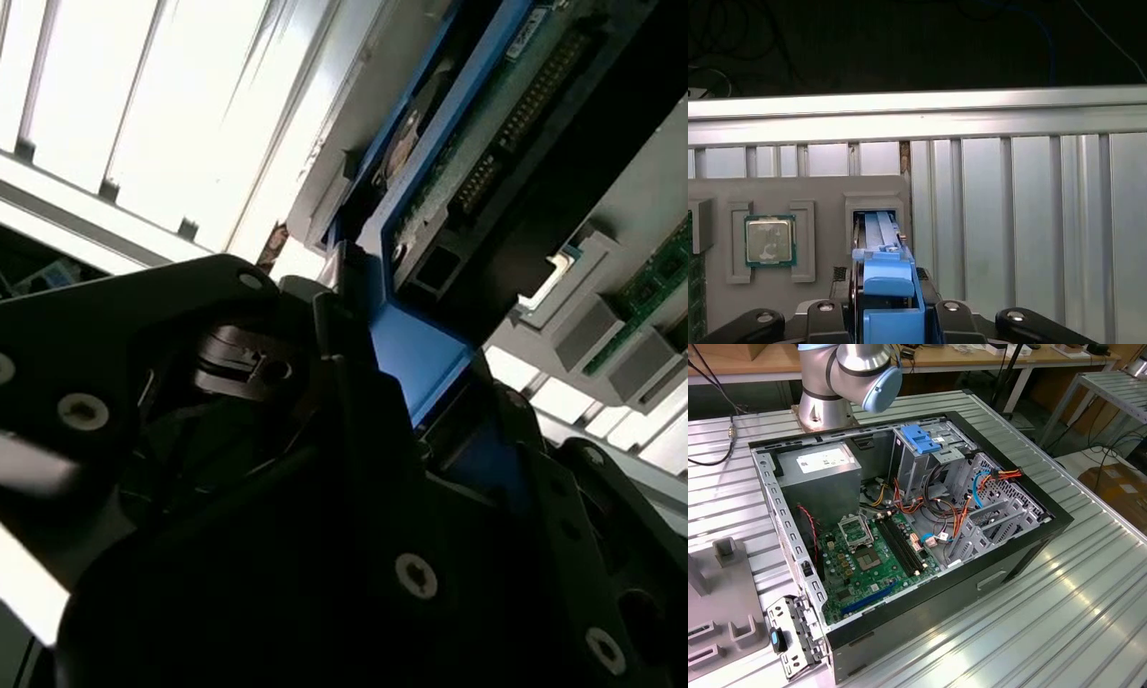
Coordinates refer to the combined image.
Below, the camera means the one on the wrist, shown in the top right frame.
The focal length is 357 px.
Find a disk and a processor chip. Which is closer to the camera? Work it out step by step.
Disk: pixel (877, 230), depth ~ 19.2 cm
Processor chip: pixel (769, 240), depth ~ 25.4 cm
Depths: 19.2 < 25.4
Closer to the camera: disk
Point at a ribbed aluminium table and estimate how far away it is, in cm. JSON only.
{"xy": [1008, 194], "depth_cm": 27.9}
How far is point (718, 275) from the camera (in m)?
0.26
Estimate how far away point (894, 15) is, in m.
1.11
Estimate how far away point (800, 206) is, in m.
0.26
